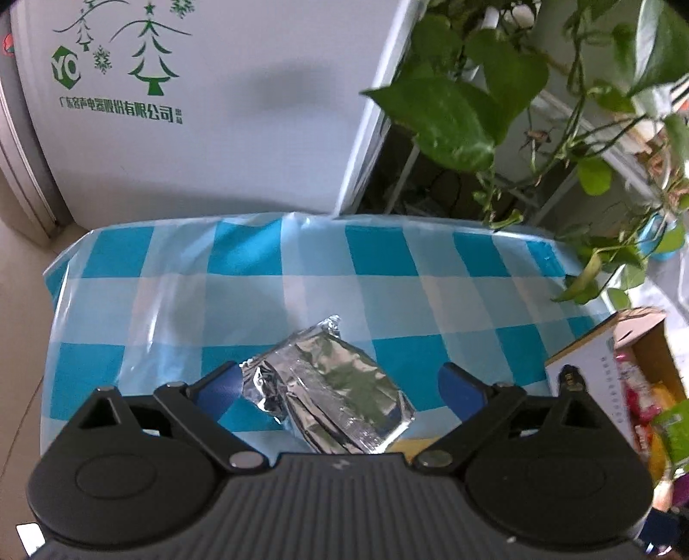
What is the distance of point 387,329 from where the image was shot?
0.730ft

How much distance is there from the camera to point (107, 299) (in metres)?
0.183

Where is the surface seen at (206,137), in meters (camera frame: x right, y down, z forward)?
(-0.113, -0.128, 0.231)

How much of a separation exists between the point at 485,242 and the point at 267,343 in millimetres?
242

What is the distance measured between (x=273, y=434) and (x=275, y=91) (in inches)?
8.52

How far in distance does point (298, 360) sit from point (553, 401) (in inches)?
4.75

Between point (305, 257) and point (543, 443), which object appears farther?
point (305, 257)

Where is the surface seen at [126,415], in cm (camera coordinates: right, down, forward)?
(-5.8, 3.4, 6.8)

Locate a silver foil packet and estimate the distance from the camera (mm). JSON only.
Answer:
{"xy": [327, 384], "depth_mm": 159}

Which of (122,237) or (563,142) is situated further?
(122,237)

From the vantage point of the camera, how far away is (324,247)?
9.91 inches

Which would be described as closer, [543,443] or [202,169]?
[543,443]

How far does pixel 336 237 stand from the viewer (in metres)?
0.261

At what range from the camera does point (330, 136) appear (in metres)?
0.207

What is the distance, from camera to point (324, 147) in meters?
0.215

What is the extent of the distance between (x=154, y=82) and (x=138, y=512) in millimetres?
287

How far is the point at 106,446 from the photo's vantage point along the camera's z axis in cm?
5.3

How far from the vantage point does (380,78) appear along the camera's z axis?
16.4 centimetres
